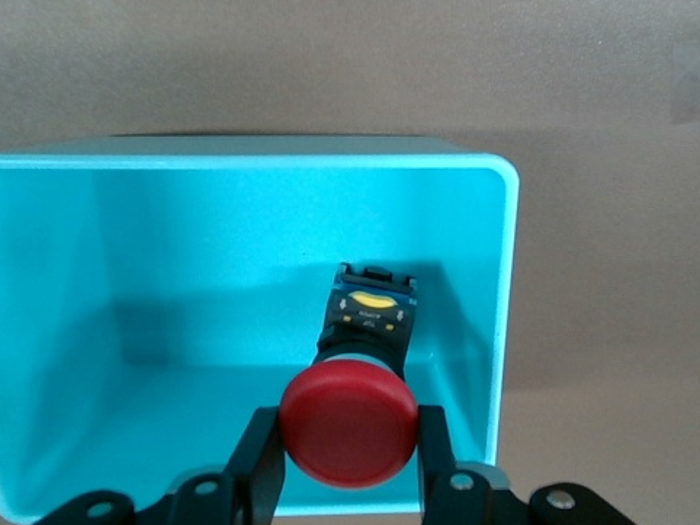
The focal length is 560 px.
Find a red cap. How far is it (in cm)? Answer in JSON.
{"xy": [349, 415], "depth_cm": 14.7}
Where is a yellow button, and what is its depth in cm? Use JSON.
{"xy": [369, 300], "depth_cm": 18.3}
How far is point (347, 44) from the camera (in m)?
0.190
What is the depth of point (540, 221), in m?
0.214
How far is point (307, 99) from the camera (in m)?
0.195
